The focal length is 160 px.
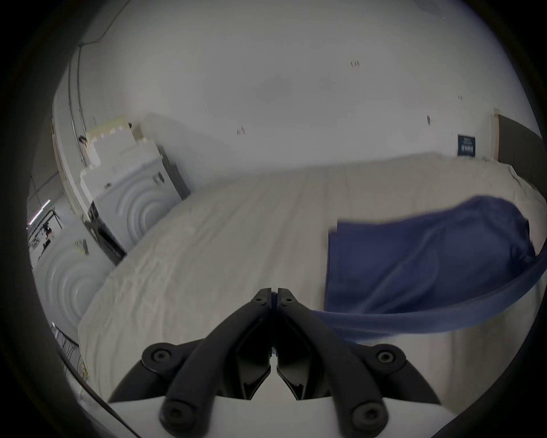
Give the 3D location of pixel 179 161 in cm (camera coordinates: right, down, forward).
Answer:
(-69.5, -43.0, 101.5)

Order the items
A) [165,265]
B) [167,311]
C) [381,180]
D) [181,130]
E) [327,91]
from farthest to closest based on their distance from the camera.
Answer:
[181,130] > [327,91] > [381,180] > [165,265] > [167,311]

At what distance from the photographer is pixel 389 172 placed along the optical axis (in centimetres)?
46.1

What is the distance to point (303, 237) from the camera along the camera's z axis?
336 millimetres

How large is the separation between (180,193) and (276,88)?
0.959 m

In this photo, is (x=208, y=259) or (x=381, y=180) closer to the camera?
(x=208, y=259)

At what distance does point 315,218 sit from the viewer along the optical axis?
14.92 inches

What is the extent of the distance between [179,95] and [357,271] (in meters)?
1.217

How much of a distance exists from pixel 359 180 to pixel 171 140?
1197 millimetres

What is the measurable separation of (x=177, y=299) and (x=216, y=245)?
17.1 cm

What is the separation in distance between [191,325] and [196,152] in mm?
1017

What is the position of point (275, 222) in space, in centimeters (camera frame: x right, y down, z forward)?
(0.4, 0.7, 41.4)

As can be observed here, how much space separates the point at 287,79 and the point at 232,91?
29.0 centimetres

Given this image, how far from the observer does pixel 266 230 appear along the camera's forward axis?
1.298ft

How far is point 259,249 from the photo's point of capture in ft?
1.132

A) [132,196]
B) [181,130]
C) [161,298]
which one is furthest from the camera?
[181,130]

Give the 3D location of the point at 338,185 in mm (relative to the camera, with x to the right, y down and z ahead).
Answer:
(205, -109, 486)

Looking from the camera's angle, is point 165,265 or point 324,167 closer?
point 165,265

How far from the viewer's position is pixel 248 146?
0.826 meters

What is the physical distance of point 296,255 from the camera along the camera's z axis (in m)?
0.300

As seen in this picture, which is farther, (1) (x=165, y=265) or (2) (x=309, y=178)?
(2) (x=309, y=178)

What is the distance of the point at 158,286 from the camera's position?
1.076 feet

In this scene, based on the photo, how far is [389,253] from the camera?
218 mm
